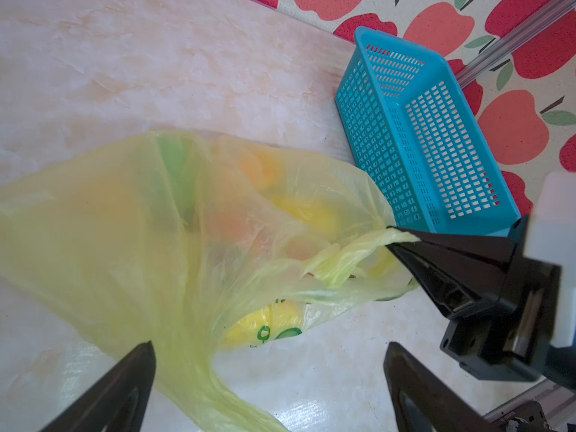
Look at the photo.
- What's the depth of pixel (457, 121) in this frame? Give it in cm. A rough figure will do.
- Roughly 51 cm from the viewpoint.
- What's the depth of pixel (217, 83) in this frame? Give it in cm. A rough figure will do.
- Roughly 37 cm from the viewpoint.
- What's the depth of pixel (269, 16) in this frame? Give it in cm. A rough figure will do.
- Roughly 47 cm from the viewpoint.
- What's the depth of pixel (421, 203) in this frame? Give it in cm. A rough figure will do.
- Roughly 34 cm from the viewpoint.
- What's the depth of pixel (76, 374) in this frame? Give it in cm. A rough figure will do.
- Roughly 20 cm from the viewpoint.
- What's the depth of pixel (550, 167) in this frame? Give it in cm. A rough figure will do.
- Roughly 64 cm from the viewpoint.
